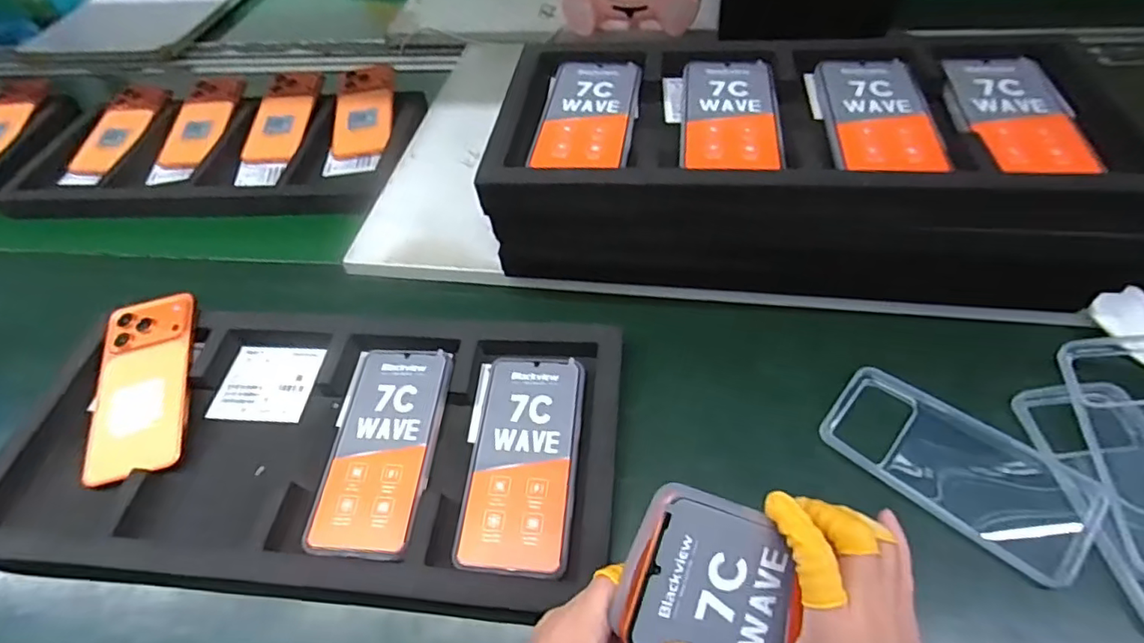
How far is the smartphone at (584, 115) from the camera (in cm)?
48.5
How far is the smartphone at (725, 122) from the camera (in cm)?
46.9
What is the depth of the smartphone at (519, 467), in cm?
41.6
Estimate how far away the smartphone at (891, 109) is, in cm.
45.1
